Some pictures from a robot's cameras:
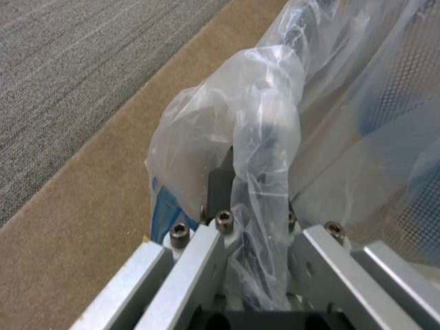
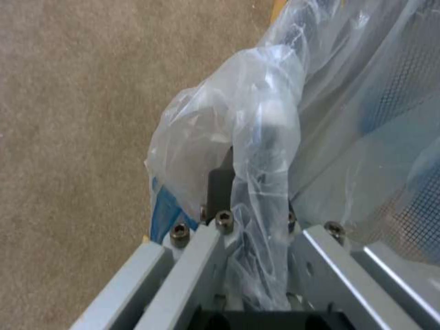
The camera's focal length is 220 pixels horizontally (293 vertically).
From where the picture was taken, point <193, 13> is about 47.5 cm away.
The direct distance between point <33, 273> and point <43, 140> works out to 14.2 cm.
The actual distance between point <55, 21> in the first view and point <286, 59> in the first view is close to 62.4 cm.
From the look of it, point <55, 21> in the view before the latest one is 52.6 cm from the camera.
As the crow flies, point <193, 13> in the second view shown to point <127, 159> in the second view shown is 27.8 cm.
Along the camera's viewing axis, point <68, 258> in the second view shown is 30.7 cm out.
